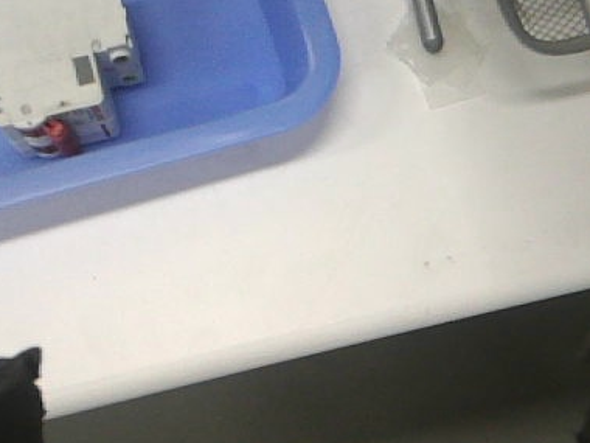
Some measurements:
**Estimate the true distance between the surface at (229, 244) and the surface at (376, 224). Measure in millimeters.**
Around 65 millimeters

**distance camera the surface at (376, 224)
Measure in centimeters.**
Around 34 centimeters

